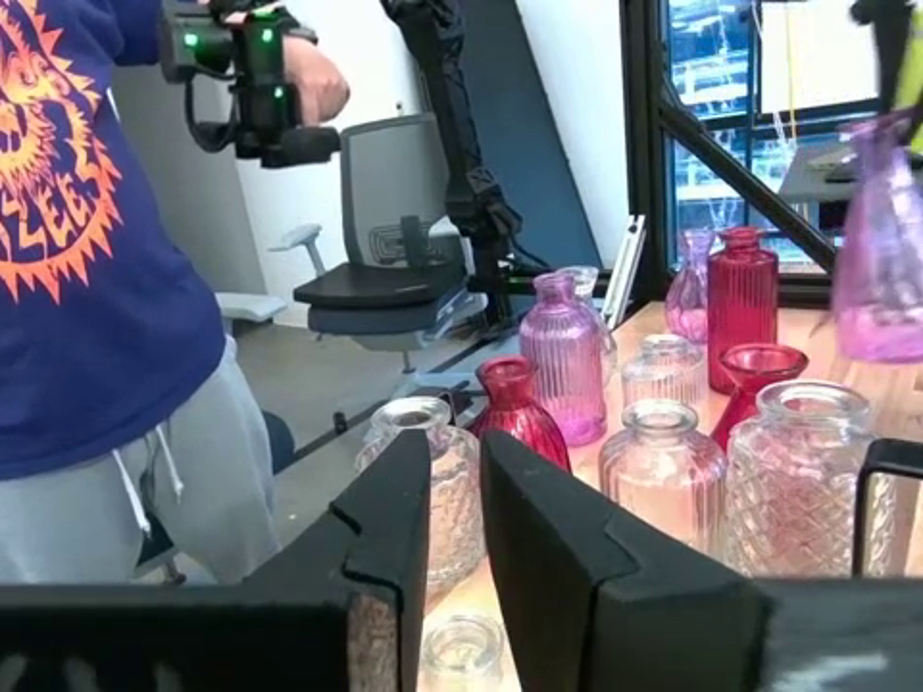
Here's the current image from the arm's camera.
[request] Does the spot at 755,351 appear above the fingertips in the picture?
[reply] Yes.
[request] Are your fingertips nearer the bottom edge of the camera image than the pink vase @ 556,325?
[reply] Yes.
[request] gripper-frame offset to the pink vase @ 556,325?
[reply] Right: 4.1 in, down: 3.6 in, forward: 13.6 in.
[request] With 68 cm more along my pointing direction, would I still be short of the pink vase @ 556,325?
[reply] No.
